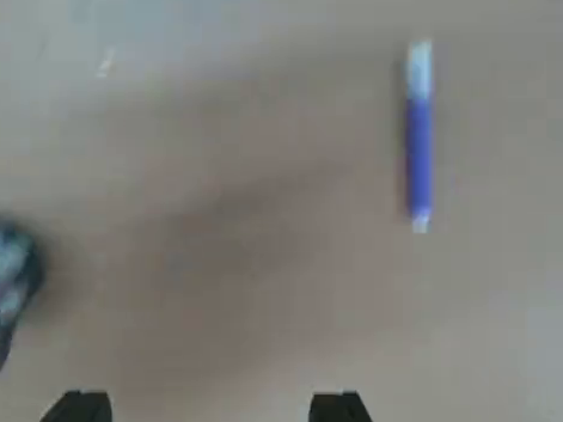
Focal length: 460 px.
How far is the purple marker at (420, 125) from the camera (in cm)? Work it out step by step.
True size: about 15.0 cm
Edge pixels: (420, 41), (420, 232)
Apparent size = 232 - 41 = 191 px
Distance from the camera = focal length * true size / apparent size = 460 * 15.0 / 191 = 36.1 cm
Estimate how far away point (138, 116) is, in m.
0.328
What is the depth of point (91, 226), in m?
0.360
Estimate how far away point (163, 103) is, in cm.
32.6
